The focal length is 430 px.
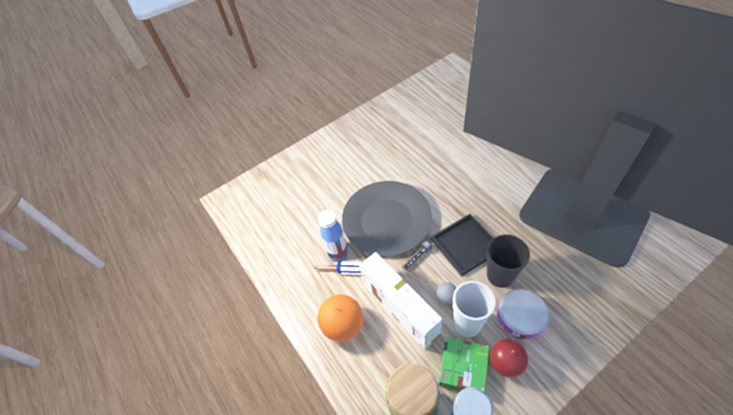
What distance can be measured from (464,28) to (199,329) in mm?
1962

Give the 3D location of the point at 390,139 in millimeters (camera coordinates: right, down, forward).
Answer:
(60, -170, 1079)

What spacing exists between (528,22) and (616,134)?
0.23m

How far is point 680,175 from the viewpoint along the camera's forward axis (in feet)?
2.28

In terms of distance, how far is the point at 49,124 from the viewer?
2203 millimetres

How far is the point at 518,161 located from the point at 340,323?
56.4cm

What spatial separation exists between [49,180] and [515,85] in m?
2.10

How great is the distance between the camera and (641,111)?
26.01 inches

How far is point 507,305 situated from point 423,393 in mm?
248

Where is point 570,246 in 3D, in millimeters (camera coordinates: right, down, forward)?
(409, 79, 861)

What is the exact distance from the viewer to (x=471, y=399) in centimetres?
59.6

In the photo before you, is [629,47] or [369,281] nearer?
[629,47]

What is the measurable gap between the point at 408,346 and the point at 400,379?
15.4 cm

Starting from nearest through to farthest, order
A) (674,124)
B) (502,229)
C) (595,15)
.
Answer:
1. (595,15)
2. (674,124)
3. (502,229)

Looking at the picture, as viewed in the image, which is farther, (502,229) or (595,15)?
(502,229)

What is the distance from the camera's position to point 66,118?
221.8 cm

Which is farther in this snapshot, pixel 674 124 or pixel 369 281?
pixel 369 281

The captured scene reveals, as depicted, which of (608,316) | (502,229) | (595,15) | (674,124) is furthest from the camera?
(502,229)

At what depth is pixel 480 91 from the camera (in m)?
0.83

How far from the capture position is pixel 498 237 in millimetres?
783

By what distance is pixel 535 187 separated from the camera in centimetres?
94.3

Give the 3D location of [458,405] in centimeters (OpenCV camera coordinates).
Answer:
(12.7, 27.3, 59.3)

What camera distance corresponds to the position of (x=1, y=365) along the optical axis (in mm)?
1479
